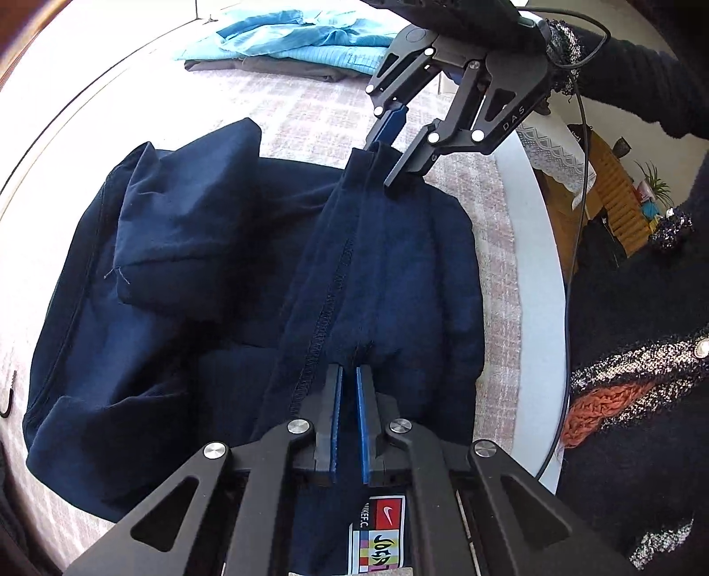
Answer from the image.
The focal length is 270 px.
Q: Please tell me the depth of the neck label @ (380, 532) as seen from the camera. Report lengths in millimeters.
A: 101 millimeters
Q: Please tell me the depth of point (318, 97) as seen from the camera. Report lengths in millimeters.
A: 237 millimeters
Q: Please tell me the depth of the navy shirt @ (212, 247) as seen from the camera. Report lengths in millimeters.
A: 111 millimeters
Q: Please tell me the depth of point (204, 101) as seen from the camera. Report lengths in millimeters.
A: 214 millimeters
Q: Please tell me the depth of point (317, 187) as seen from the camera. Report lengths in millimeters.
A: 172 millimeters
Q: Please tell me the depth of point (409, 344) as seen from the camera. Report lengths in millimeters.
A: 129 millimeters
